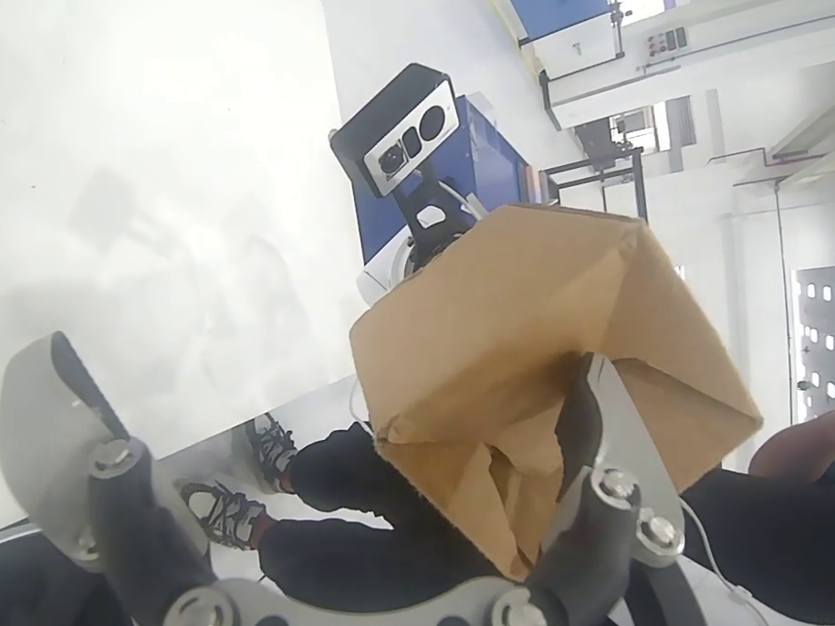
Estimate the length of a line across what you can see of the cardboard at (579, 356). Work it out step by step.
Physical span ≈ 9.8 cm
Edge pixels: (402, 471), (686, 287)
Apparent span = √((686 - 402)² + (471 - 287)²) = 338 px
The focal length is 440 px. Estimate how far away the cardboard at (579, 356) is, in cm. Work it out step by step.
Depth = focal length × physical span / apparent span = 440 × 9.8 / 338 = 12.8 cm
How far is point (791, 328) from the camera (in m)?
5.473
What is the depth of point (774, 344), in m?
5.569
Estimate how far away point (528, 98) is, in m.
4.994
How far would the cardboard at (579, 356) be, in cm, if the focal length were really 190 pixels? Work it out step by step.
Depth = focal length × physical span / apparent span = 190 × 9.8 / 338 = 5.5 cm
